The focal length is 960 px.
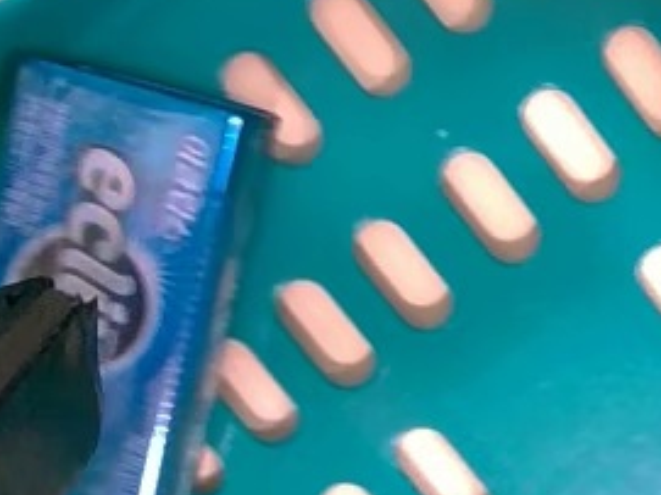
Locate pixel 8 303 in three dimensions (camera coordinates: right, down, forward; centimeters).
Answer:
(-3.7, 0.6, 12.0)

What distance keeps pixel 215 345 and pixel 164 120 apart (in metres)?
0.041

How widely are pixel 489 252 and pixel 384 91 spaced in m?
0.035

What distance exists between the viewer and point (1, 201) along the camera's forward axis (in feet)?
0.537

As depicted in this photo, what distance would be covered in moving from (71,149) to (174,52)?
0.029 metres

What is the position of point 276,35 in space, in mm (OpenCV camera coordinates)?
(-9, -38, 173)

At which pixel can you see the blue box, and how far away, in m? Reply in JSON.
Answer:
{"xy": [142, 176], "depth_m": 0.158}

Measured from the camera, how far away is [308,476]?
18.5cm

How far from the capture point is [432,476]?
18.1 cm

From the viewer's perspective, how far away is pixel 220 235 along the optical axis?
16.0cm

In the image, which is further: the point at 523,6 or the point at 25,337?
the point at 523,6

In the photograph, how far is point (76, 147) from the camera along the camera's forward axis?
6.27 inches

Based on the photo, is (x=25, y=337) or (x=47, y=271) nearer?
(x=25, y=337)

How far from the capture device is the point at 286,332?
0.181 m

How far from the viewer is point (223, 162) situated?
0.156 meters

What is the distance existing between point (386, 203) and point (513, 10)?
41 millimetres

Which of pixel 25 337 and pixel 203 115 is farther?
pixel 203 115

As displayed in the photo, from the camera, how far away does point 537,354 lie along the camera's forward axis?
174 millimetres
